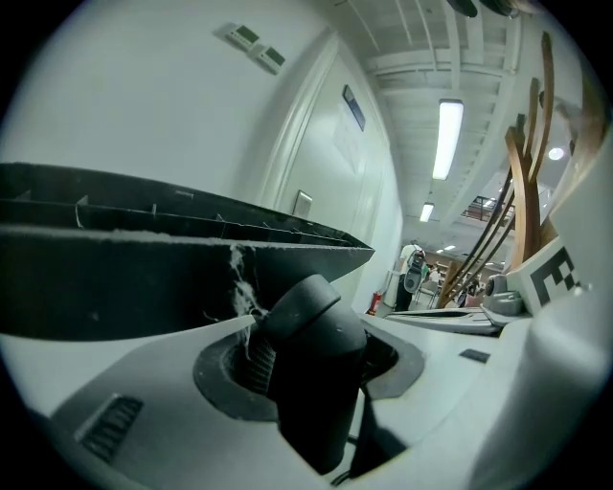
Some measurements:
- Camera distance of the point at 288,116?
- 12.9 in
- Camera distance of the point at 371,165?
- 36.7 in
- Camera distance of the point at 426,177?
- 78.1 in
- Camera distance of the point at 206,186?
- 10.3 in
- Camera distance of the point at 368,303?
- 84.5 in
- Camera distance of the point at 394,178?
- 67.2 in
